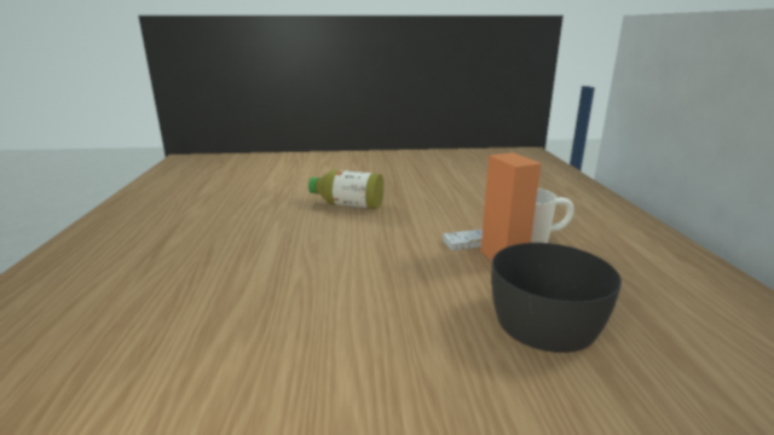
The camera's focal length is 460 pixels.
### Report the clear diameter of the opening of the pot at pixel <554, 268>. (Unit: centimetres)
12.4 cm.

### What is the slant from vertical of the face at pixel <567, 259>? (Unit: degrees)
4 degrees.

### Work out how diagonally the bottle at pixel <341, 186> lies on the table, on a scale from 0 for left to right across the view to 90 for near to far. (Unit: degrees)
17 degrees.

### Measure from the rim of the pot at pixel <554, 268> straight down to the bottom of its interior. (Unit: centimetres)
6.4 cm.

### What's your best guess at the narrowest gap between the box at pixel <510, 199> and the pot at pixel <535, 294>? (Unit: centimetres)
5.6 cm.

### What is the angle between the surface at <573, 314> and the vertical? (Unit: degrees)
4 degrees.

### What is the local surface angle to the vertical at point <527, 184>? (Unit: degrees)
0 degrees.

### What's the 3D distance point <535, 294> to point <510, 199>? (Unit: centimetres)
11.9 cm.

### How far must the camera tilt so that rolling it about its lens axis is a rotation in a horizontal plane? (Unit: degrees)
68 degrees.

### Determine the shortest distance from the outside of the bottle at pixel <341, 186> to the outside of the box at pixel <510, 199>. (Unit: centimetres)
21.3 cm.

